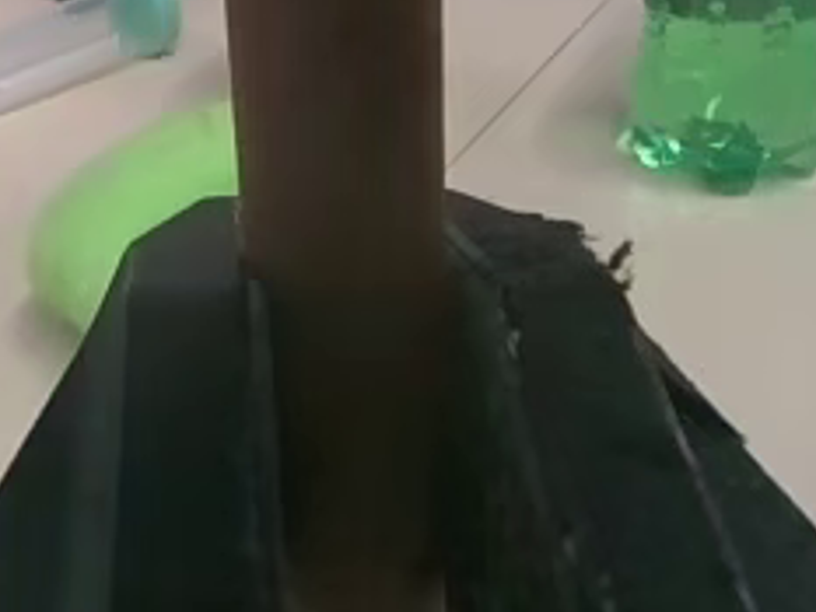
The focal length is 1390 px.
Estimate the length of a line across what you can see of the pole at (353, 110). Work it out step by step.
Physical span ≈ 1.2 cm
Endpoints: (235, 113), (441, 109)
Span in the image = √((441 - 235)² + (113 - 109)²) = 206 px
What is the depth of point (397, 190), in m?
0.08
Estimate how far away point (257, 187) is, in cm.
8.0
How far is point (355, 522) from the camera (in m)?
0.08
